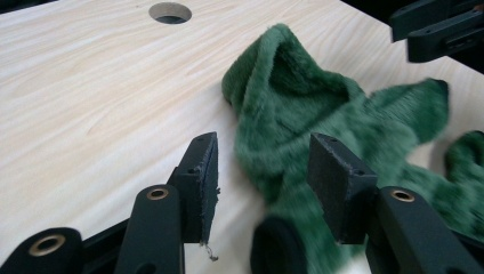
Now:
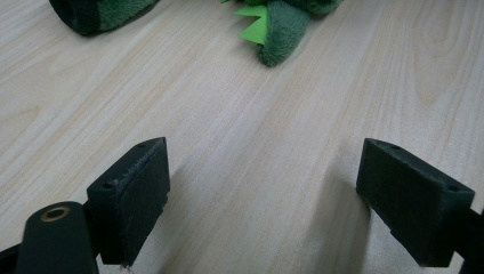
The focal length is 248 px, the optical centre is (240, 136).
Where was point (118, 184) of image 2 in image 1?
on the gripper
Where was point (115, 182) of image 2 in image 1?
on the gripper
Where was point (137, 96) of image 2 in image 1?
out of view
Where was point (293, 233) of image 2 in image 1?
out of view
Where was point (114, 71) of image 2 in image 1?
out of view
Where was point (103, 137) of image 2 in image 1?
out of view
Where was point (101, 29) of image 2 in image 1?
out of view
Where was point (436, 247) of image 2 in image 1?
on the gripper
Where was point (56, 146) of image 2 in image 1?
out of view
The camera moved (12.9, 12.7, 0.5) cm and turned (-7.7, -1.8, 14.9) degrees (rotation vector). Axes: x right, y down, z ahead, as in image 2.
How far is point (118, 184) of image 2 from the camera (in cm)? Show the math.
In image 1: it moves with the camera, so can't triangulate
Depth ~ 6.1 cm
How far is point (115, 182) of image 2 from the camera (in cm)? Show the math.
In image 1: it moves with the camera, so can't triangulate
Depth ~ 6.1 cm
